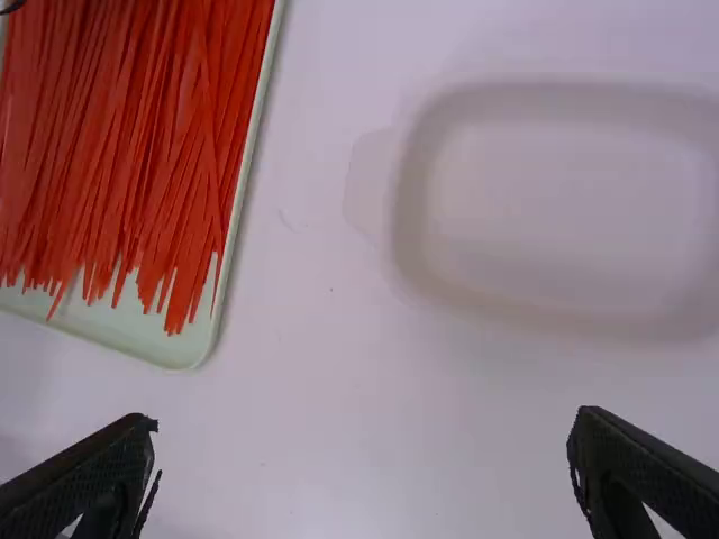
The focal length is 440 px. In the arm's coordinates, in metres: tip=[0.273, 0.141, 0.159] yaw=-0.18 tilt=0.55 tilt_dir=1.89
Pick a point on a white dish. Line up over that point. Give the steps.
White dish: pixel (562, 202)
Spot straight below the gripper: (451, 335)
Gap right in the picture: about 0.067 m
Gap up in the picture: about 0.081 m
Picture right, in the arm's axes = (cos(yaw), sin(yaw)) = (cos(-0.18), sin(-0.18)) = (0.984, -0.179)
Picture up, in the arm's axes = (-sin(yaw), cos(yaw)) = (0.179, 0.984)
Move = gap right * picture right + gap up * picture up = 0.067 * (0.984, -0.179) + 0.081 * (0.179, 0.984) = (0.080, 0.068) m
New position = tip + move = (0.273, 0.141) + (0.080, 0.068) = (0.353, 0.209) m
Length of the move = sqrt(0.080^2 + 0.068^2) = 0.105 m
Lined up before the move (within 0.02 m)? 0.105 >= 0.02, so no
